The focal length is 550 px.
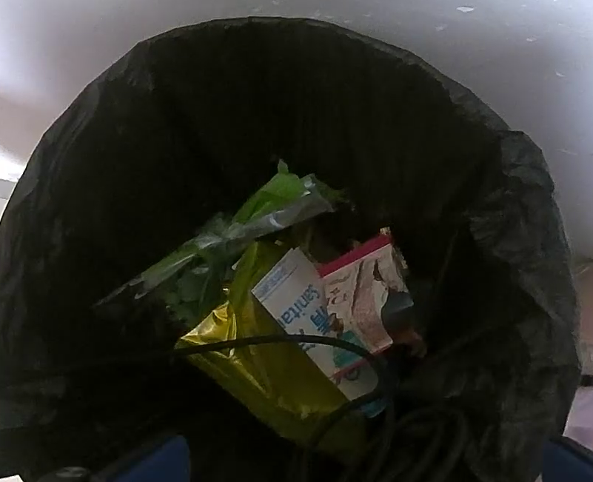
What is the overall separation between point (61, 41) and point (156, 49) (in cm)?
10.9

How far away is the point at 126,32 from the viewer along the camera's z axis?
32.6cm

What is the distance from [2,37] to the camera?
35.6cm

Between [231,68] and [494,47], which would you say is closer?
[494,47]

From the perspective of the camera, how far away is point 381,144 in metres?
0.291

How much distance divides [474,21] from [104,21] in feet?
0.737

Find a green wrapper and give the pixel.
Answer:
[229, 232]

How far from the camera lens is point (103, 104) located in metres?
0.303

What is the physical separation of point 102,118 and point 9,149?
0.342 metres

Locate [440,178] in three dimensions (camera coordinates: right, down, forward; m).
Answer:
(0.070, -0.032, 0.264)

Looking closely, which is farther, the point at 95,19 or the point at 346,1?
the point at 95,19

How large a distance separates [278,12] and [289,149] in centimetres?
9.6

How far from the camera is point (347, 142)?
0.311 meters

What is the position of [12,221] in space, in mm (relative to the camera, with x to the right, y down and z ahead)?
(-165, -15, 290)

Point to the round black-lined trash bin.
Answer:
[67,292]

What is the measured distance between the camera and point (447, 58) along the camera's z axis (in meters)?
0.261

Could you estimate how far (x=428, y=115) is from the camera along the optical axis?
250 mm

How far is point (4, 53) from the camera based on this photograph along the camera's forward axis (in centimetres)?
37.9
